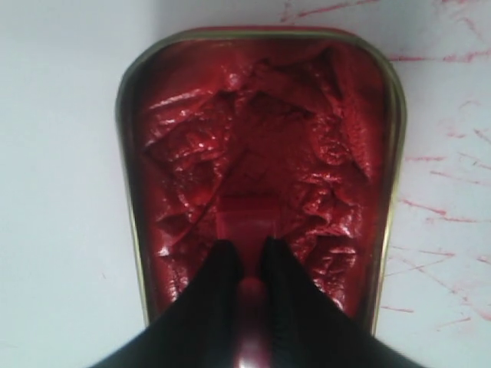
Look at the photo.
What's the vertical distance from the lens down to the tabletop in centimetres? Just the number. 12.9
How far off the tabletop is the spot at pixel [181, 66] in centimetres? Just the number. 1.6
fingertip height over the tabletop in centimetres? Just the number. 3.8
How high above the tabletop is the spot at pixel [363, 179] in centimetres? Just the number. 2.2
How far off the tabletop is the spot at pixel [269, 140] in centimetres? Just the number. 2.3
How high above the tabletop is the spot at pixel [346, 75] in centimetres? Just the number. 1.6
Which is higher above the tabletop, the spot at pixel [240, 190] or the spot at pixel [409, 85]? spot at pixel [240, 190]
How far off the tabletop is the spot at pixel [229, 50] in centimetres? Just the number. 1.6
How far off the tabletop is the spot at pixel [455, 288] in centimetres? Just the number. 0.0
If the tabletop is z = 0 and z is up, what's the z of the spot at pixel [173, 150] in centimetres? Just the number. 2.4
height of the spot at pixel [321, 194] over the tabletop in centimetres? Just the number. 2.5
